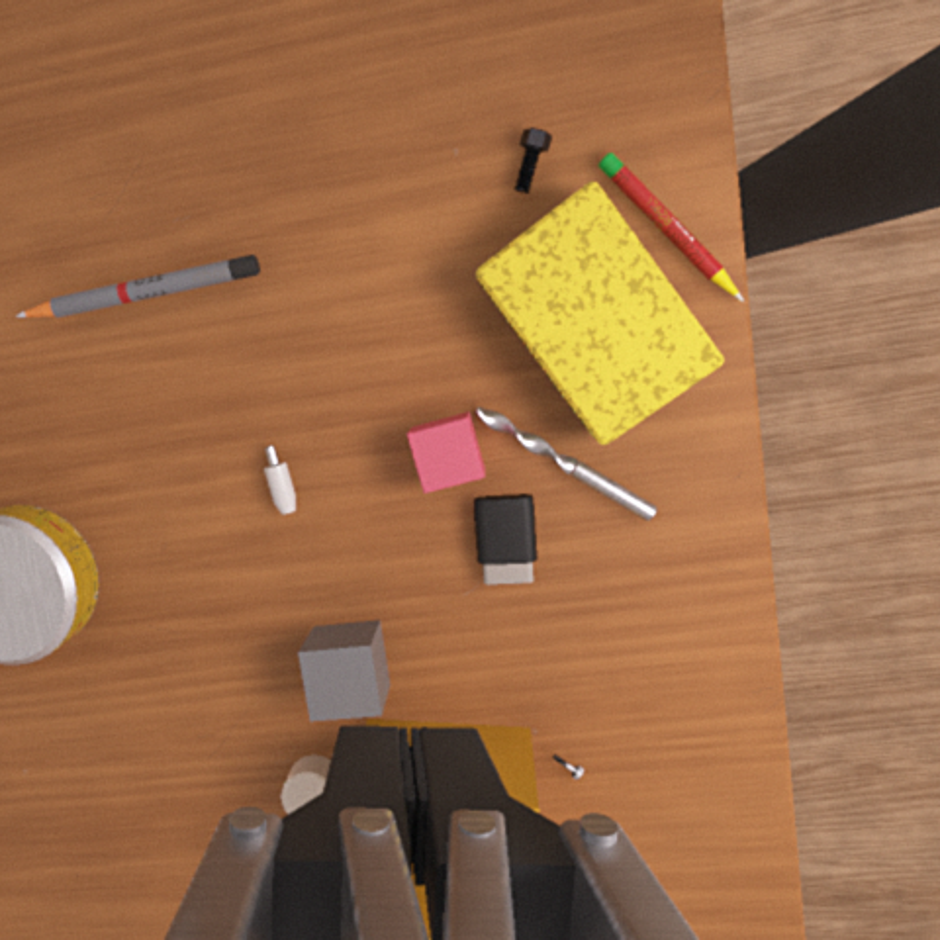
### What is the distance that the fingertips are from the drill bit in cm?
Approx. 30.8 cm

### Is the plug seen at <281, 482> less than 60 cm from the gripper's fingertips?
Yep

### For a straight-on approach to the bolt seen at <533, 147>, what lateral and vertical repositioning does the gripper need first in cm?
7.7 cm to the right / 13.7 cm up

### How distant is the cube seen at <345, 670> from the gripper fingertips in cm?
Approx. 29.7 cm

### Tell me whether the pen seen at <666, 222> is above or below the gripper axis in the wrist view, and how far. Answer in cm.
10.2 cm up

